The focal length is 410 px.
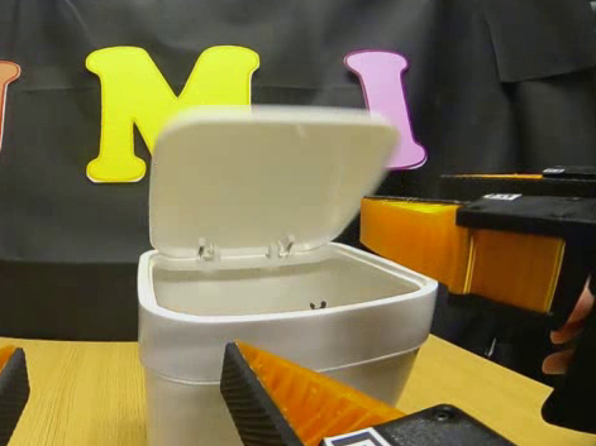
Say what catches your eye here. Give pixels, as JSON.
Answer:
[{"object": "white bin", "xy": [209, 437]}]

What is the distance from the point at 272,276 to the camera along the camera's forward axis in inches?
15.06

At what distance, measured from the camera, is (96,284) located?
63.2 centimetres

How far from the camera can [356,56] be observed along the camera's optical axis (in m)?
0.799

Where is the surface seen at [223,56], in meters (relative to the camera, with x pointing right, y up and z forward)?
(-0.124, 0.362, 0.709)

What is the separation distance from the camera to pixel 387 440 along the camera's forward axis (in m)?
0.087

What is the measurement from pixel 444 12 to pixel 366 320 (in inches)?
38.49

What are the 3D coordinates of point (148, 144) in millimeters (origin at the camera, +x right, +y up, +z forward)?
(-261, 159, 667)

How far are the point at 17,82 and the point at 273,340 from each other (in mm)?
712

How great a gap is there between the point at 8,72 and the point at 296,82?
1.869 ft

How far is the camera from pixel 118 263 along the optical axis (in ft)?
2.119

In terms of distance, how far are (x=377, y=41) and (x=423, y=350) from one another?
70.9 centimetres

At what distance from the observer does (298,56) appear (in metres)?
0.765

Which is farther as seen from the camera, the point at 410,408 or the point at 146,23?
the point at 146,23

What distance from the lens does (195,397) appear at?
196mm

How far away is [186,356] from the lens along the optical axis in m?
0.190

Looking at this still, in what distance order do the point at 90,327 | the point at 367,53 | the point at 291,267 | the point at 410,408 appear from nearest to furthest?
the point at 291,267, the point at 410,408, the point at 90,327, the point at 367,53
